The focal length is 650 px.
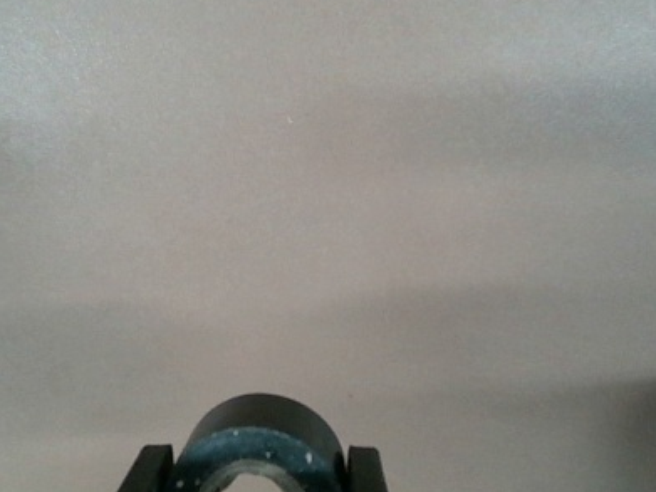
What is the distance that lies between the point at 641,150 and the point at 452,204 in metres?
0.079

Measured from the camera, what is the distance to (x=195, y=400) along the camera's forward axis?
284 millimetres

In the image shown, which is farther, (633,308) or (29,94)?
(633,308)

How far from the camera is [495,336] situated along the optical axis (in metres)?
0.284

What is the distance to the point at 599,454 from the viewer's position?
29.7 cm

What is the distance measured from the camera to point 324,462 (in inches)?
5.28

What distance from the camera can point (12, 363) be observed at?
10.92 inches

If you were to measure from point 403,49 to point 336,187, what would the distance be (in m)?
0.060

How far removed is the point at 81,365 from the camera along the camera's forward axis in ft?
0.914

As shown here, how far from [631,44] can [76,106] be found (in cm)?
22.2

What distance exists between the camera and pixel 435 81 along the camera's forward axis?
0.262 meters

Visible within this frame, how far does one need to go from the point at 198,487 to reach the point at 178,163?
0.157 m

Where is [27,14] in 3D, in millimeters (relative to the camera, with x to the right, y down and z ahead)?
(-117, -90, 250)

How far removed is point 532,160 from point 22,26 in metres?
0.210

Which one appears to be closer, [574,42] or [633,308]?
[574,42]

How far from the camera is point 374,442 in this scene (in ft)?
0.955

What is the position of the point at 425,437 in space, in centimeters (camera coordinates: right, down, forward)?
(4.3, 8.6, 29.2)

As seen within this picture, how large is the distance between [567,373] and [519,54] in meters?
0.137

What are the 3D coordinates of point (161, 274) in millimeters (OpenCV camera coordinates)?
(-70, 12, 272)

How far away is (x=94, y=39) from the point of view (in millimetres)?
253

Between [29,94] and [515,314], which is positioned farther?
[515,314]
